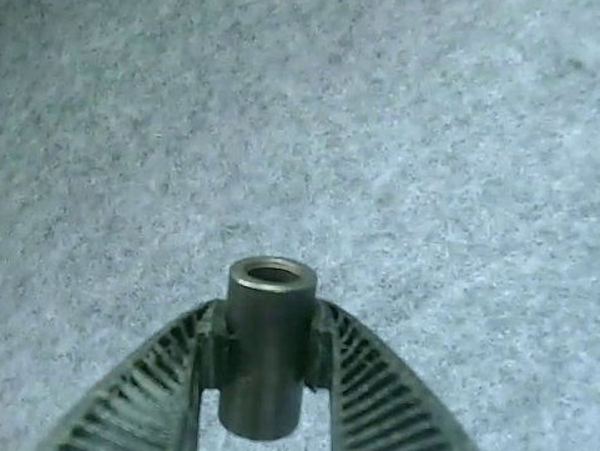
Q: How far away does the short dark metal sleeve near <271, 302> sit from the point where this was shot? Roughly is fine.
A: 4 inches
